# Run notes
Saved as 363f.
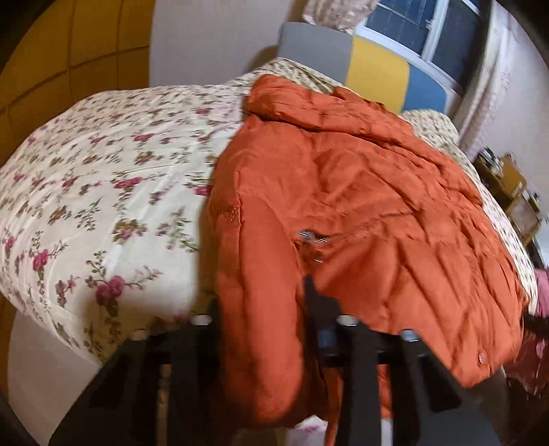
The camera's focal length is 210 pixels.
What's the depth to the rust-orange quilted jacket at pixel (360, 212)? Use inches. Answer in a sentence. Seen from the camera, the rust-orange quilted jacket at pixel (360, 212) lies at a depth of 6.9 inches.
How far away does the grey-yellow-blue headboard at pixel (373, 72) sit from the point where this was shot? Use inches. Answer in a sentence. The camera is separated from the grey-yellow-blue headboard at pixel (373, 72) by 33.1 inches.
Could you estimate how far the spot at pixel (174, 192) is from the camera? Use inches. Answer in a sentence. From where the picture was taken, the spot at pixel (174, 192) is about 7.0 inches away.
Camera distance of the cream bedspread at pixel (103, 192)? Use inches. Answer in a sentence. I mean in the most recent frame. In camera coordinates, the cream bedspread at pixel (103, 192) has a depth of 6.5 inches.
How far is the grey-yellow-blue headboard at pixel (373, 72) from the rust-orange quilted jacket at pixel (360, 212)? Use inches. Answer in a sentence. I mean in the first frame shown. The real-world distance between the grey-yellow-blue headboard at pixel (373, 72) and the rust-orange quilted jacket at pixel (360, 212) is approximately 46.5 inches.
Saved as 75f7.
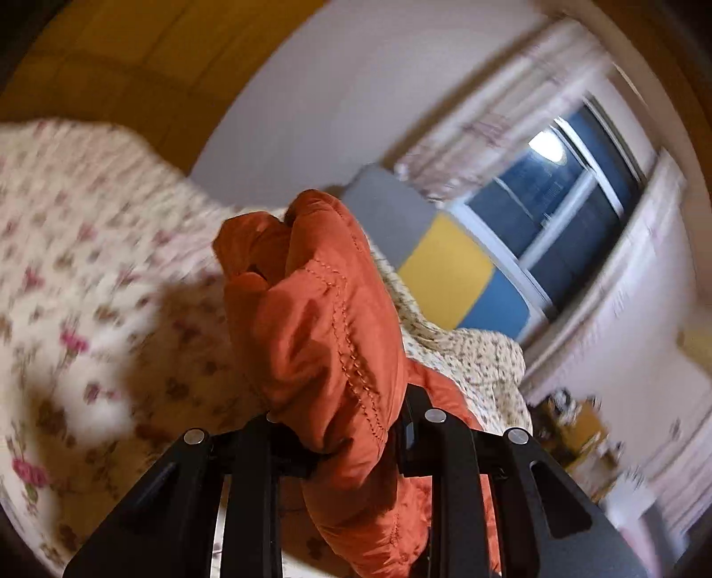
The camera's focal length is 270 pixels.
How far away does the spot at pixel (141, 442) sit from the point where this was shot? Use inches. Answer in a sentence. From the look of it, the spot at pixel (141, 442) is 5.3 inches from the camera.
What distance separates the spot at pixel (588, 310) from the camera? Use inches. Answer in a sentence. The distance from the camera to the spot at pixel (588, 310) is 49.7 inches.
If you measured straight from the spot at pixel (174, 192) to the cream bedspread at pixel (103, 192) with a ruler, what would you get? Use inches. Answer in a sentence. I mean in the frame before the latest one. Between the spot at pixel (174, 192) and the cream bedspread at pixel (103, 192), the distance is 3.4 inches.
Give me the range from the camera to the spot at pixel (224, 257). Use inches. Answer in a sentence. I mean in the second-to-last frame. The image puts the spot at pixel (224, 257) at a depth of 4.1 inches.
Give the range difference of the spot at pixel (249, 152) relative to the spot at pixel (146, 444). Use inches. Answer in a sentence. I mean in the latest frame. The range offset of the spot at pixel (249, 152) beyond the spot at pixel (146, 444) is 49.7 inches.
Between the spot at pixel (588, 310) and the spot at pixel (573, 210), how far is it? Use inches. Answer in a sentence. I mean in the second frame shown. distance from the spot at pixel (573, 210) to the spot at pixel (588, 310) is roughly 26.2 inches
